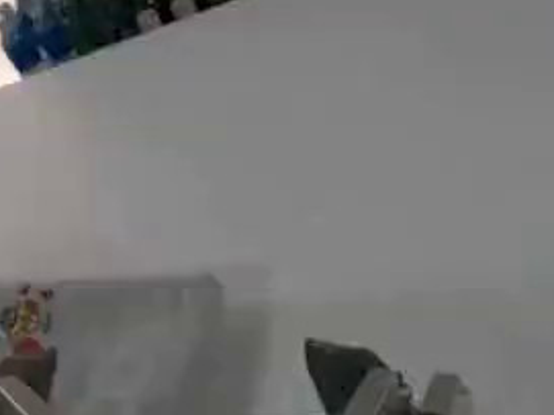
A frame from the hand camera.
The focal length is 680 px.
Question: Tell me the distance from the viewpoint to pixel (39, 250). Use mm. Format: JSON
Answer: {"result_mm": 380}

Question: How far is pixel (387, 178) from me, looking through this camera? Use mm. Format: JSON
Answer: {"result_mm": 333}

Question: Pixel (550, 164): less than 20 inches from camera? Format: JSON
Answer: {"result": true}

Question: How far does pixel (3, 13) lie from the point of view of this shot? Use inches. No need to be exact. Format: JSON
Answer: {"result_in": 53}

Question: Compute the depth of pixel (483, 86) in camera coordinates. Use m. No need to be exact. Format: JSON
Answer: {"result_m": 0.36}

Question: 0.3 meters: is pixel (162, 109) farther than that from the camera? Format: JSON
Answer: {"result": true}

